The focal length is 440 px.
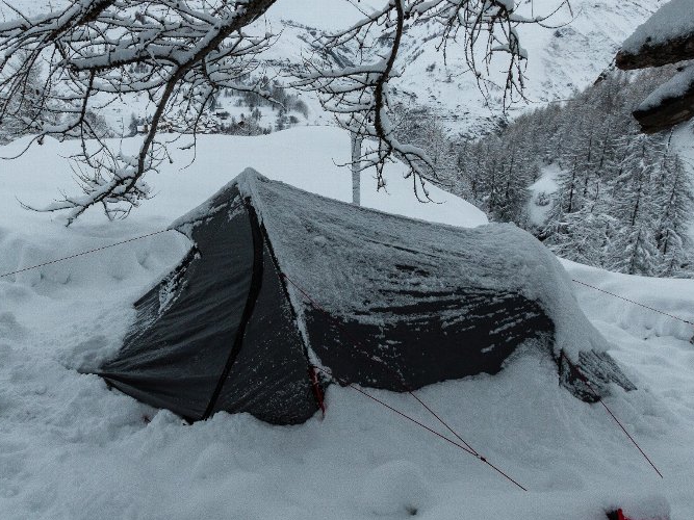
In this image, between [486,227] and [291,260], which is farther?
[486,227]

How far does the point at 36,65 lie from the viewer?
3.15 metres

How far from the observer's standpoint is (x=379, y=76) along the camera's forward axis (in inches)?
154

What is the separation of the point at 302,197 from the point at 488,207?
155ft

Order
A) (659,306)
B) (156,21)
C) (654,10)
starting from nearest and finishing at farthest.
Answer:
(654,10)
(156,21)
(659,306)

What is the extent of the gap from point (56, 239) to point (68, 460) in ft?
12.6

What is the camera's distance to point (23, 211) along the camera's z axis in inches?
229

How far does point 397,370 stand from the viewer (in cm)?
327

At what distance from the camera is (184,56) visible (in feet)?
9.50

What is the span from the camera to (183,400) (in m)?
3.18

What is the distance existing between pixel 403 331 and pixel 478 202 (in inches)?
1928

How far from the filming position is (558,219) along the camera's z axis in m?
39.5

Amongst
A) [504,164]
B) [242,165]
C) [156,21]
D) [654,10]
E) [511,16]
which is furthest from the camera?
[504,164]

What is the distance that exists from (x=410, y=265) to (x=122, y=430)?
8.13 feet

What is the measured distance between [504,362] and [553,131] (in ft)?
197

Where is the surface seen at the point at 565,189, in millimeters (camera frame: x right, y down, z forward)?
(17777, -6104, 41715)

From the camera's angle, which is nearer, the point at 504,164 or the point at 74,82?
the point at 74,82

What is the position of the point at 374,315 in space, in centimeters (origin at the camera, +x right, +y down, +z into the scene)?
(15, 39, 330)

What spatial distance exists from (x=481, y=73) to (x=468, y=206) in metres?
13.6

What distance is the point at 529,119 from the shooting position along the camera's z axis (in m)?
63.7

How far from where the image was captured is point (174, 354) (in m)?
3.34

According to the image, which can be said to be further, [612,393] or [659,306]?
[659,306]

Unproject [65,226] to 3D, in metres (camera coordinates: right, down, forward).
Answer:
(-4.18, -0.49, 5.82)
